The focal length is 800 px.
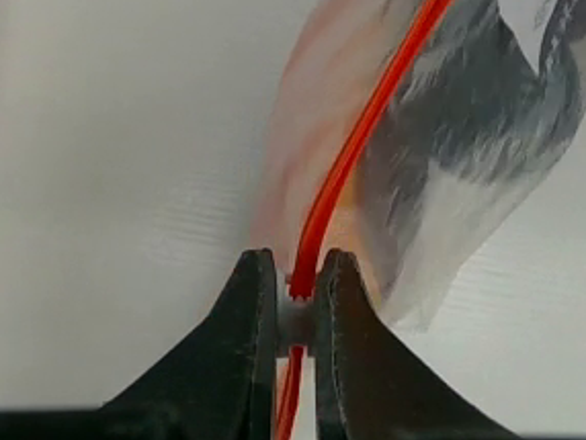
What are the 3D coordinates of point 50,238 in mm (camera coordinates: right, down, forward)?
(-111, 8, 365)

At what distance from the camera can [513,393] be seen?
38.2 cm

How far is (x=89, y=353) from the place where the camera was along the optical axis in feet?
1.154

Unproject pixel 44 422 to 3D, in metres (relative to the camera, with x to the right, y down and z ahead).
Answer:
(-0.011, 0.009, 0.035)

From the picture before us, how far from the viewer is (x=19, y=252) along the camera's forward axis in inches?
14.19

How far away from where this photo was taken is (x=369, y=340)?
100mm

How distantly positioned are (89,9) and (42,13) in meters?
0.024

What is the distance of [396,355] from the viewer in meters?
0.096

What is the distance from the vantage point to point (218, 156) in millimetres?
394

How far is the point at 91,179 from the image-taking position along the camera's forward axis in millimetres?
378

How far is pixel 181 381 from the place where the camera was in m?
0.088

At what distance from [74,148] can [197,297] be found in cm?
9.3

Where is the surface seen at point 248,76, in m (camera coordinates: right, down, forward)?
(-0.023, -0.075, 0.413)

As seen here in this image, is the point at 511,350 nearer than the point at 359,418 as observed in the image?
No

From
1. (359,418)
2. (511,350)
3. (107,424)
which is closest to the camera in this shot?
(107,424)

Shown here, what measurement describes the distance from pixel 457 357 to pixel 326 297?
0.920 ft

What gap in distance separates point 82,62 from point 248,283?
0.996 ft

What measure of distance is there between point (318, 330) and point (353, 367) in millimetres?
16

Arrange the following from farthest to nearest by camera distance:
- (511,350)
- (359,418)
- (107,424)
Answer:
1. (511,350)
2. (359,418)
3. (107,424)

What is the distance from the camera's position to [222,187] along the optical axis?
0.389 metres

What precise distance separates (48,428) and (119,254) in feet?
1.117
